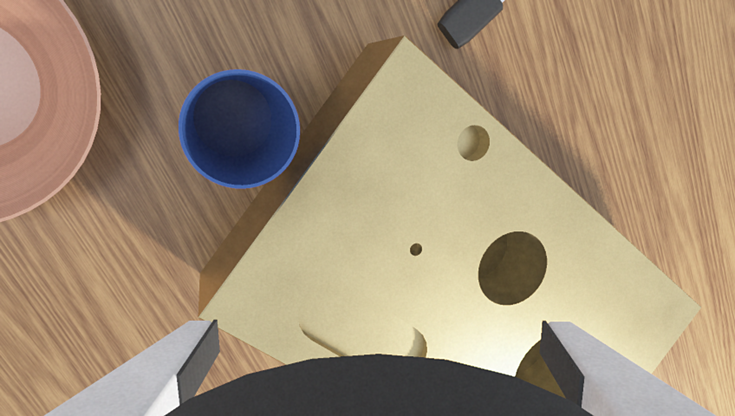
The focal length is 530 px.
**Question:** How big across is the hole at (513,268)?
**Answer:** approx. 1.4 inches

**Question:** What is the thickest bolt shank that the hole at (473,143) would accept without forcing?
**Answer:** approx. 0.6 inches

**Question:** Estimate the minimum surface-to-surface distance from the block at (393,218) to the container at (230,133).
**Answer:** approx. 0.4 inches

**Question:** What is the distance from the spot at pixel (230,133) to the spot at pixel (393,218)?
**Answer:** approx. 3.3 inches

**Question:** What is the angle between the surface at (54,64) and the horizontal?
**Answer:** approx. 42°

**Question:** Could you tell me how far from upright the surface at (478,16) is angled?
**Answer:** approx. 90°

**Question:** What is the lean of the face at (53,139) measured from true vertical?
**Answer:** approx. 47°

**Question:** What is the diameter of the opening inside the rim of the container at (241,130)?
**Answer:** approx. 1.5 inches

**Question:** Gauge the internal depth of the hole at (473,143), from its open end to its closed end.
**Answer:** approx. 0.3 inches

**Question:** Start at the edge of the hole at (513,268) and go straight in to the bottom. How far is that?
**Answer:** approx. 1.4 inches

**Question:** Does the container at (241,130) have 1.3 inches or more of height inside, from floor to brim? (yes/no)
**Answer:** yes

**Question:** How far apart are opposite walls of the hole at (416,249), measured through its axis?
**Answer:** approx. 0.2 inches

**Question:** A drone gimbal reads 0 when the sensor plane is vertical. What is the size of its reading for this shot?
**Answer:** approx. 69°

